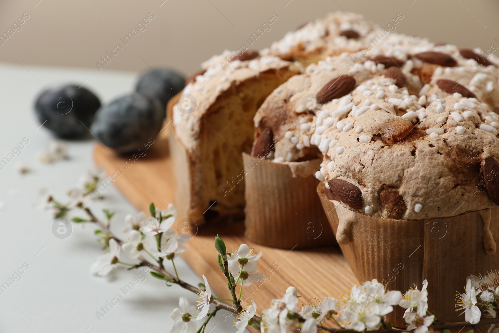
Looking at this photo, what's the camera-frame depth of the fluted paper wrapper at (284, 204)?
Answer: 426mm
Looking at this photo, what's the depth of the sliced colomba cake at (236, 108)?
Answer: 445mm
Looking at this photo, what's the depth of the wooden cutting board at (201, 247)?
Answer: 445mm
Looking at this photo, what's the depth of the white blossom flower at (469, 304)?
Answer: 343mm
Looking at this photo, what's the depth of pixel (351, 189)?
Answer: 358mm
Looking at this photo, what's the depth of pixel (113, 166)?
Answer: 544mm
